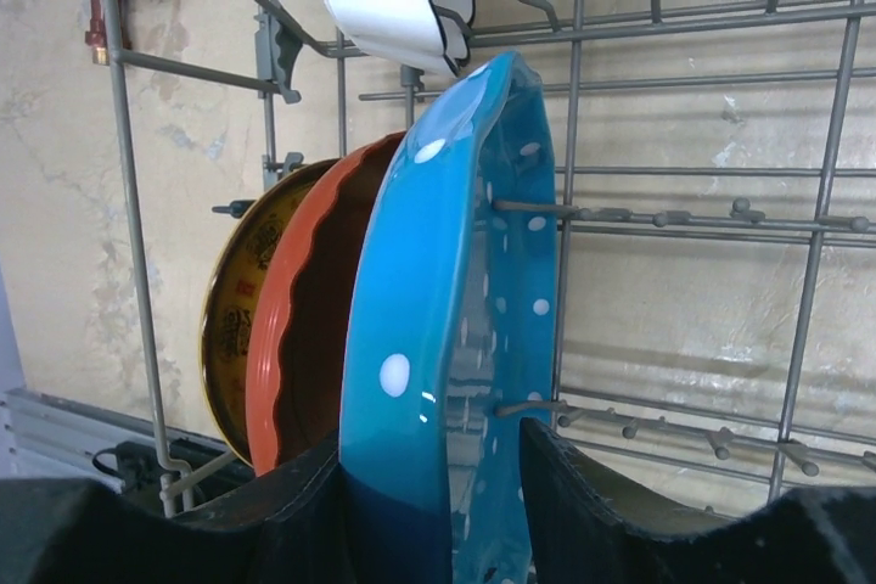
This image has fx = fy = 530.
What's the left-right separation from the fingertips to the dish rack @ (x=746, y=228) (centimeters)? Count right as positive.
15.2
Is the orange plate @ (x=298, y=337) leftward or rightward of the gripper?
left
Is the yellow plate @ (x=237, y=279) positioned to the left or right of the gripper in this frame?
left
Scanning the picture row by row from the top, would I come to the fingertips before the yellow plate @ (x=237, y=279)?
no
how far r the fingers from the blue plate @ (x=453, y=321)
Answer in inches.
2.2
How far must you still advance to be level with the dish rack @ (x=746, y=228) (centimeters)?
13.4
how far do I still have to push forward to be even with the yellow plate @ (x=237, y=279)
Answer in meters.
0.070
